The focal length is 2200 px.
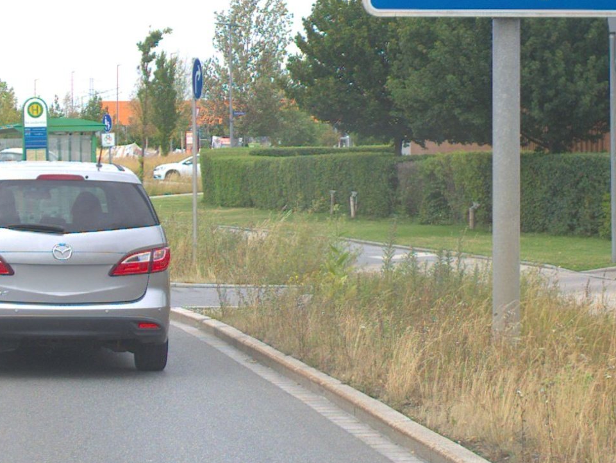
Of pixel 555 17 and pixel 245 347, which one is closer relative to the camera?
pixel 555 17

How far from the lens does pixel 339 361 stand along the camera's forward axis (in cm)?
1629

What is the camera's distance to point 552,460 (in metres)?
10.9

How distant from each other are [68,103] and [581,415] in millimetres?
36090

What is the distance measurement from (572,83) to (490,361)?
76.8 ft

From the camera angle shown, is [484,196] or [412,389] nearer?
[412,389]

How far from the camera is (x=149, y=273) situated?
51.9ft

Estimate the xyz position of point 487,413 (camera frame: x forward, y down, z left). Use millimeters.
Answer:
(12378, 1014, -1007)

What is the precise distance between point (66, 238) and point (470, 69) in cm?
2292

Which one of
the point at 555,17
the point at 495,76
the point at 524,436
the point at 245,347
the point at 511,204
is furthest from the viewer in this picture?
the point at 511,204

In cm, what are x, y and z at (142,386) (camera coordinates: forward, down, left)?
(1618, 113, 122)

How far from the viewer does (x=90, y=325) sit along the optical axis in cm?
1556

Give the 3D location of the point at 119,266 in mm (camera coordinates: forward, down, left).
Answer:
(15694, 249, 1351)

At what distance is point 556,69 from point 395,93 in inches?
427

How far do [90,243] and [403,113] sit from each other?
32646 millimetres

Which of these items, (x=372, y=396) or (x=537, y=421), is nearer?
(x=537, y=421)

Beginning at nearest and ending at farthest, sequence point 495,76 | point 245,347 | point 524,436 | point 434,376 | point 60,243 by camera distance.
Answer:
point 524,436, point 434,376, point 60,243, point 245,347, point 495,76

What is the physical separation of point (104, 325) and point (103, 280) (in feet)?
1.14

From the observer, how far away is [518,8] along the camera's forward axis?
17685 mm

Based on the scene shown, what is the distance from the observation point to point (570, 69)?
122 ft

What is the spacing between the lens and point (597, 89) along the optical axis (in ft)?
122

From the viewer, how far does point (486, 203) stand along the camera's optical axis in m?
43.0

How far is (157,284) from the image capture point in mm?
15834
